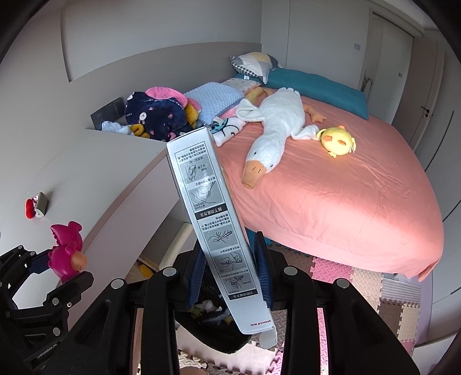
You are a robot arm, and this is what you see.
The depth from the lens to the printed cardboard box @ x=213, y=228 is 96 millimeters.
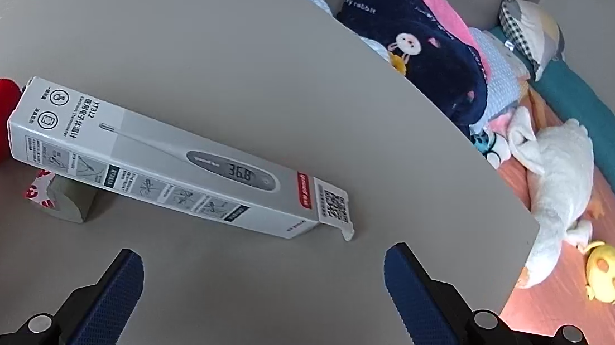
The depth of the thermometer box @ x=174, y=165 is 132 millimeters.
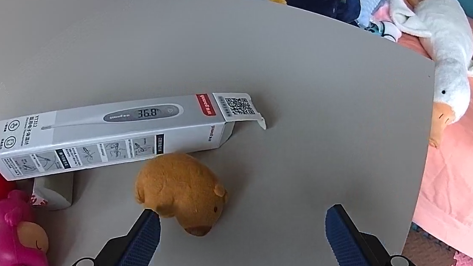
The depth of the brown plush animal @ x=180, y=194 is 119 millimeters.
